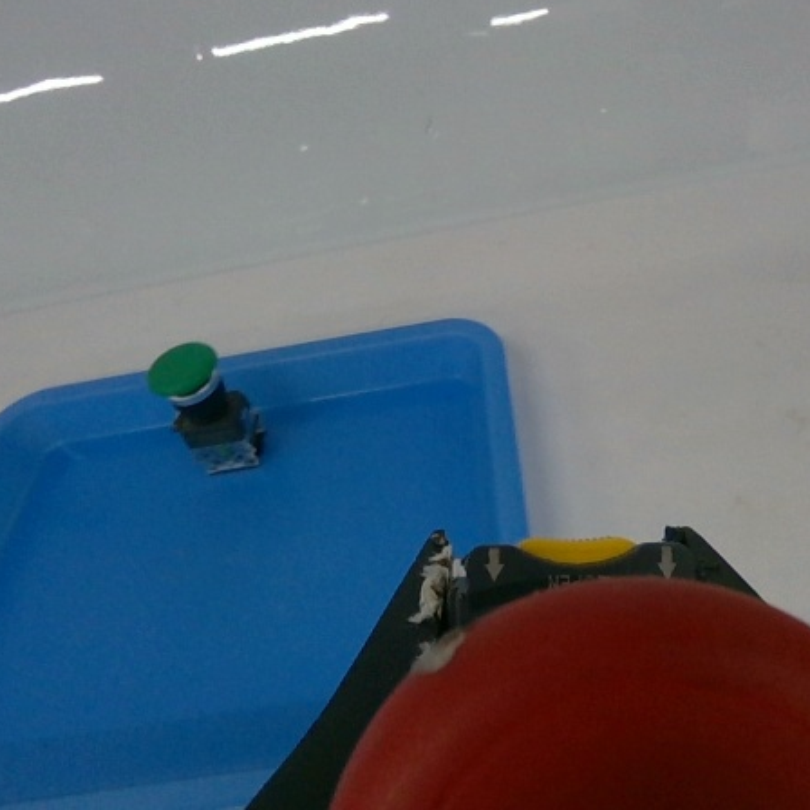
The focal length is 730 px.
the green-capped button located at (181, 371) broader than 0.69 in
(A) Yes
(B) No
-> A
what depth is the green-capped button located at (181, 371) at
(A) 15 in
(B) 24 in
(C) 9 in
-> A
